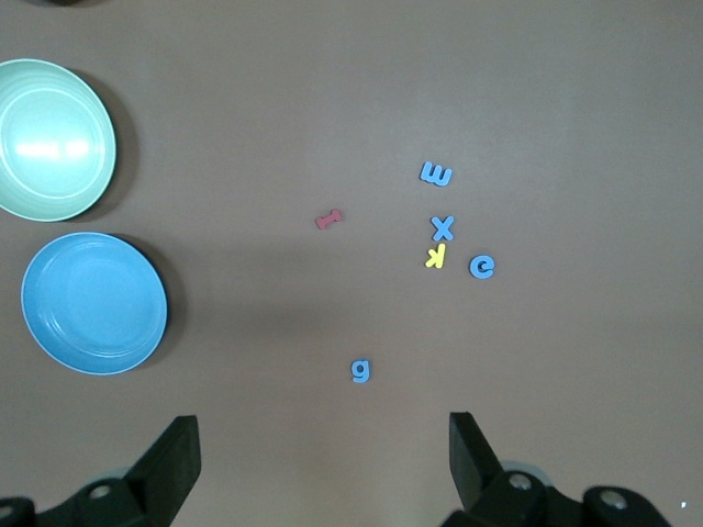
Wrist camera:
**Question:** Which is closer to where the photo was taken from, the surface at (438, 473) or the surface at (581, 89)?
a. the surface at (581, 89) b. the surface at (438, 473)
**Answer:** a

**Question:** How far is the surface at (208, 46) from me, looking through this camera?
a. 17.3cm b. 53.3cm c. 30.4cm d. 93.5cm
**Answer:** b

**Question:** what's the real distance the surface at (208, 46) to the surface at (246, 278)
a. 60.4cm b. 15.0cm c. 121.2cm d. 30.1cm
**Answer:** d

